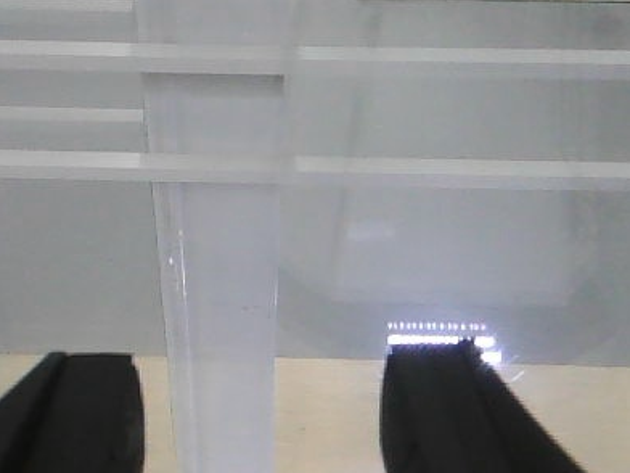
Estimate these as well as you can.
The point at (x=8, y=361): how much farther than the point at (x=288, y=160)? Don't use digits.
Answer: Ten centimetres
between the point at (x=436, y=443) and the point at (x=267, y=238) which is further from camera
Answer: The point at (x=267, y=238)
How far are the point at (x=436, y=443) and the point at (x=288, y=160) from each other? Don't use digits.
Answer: Thirty-five centimetres
